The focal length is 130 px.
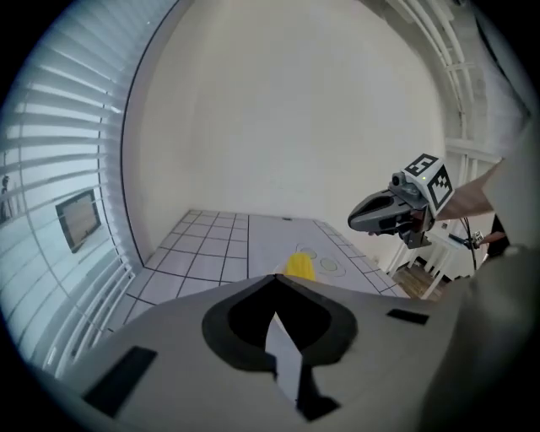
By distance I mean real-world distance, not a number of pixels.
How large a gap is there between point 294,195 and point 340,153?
0.282m

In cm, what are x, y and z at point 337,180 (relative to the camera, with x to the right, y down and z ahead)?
(30.0, -15.6, 53.3)

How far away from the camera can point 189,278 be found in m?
0.192

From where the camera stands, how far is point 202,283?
0.632 feet

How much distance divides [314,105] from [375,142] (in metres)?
0.384

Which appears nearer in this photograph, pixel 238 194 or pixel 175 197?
pixel 175 197

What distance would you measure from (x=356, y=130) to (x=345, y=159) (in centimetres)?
15.4

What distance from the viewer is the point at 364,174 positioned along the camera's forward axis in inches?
21.49

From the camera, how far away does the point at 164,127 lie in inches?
8.24

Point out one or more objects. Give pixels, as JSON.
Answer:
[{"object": "corn cob", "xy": [299, 265]}]

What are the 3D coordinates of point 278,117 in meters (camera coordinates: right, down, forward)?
(0.024, -0.355, 0.397)

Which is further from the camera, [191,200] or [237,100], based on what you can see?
[191,200]

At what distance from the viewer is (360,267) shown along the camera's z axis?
0.988ft

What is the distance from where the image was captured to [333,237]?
0.455m

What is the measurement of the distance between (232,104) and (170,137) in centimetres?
25.1

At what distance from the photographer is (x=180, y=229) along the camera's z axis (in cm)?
32.0

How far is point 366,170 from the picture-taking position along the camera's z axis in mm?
542

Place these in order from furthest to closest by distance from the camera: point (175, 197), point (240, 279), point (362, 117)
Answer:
point (362, 117)
point (175, 197)
point (240, 279)
